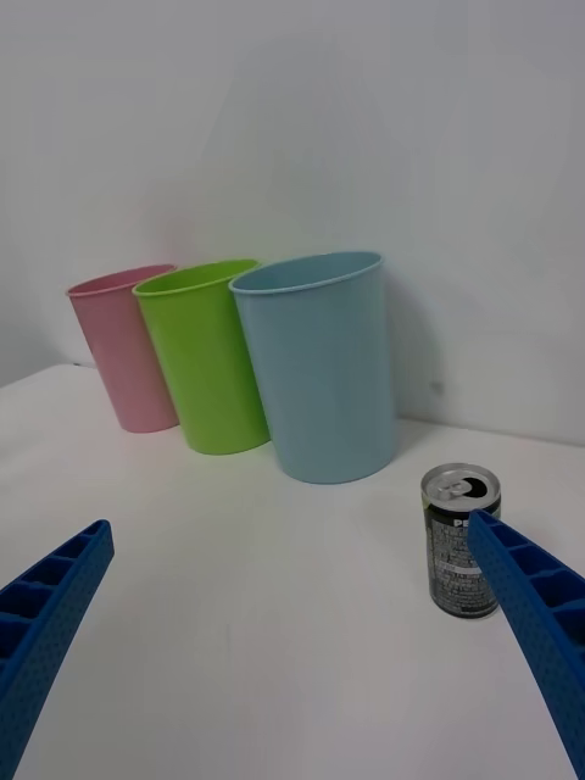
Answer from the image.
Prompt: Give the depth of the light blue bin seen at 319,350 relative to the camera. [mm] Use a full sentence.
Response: In this image, the depth of the light blue bin seen at 319,350 is roughly 470 mm.

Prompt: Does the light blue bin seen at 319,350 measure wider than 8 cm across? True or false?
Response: True

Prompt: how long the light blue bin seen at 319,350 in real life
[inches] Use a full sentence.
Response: The span of the light blue bin seen at 319,350 along its longest direction is 10.4 in.

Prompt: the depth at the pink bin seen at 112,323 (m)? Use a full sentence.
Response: The depth of the pink bin seen at 112,323 is 0.654 m.

